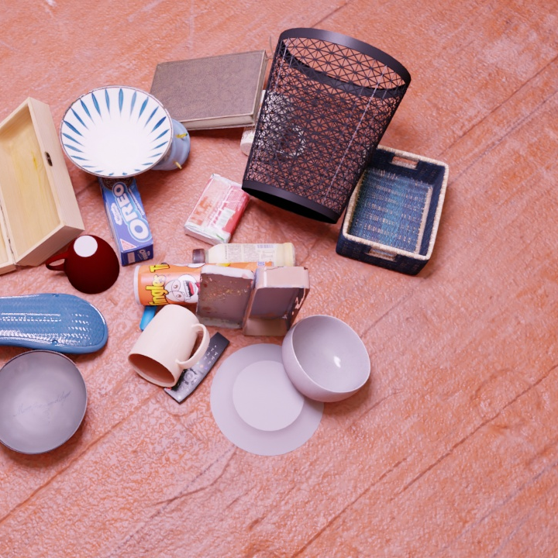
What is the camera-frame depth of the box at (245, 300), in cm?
102.5
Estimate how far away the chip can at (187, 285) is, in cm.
109.0
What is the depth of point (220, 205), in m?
1.165
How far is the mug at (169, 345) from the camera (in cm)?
106.2
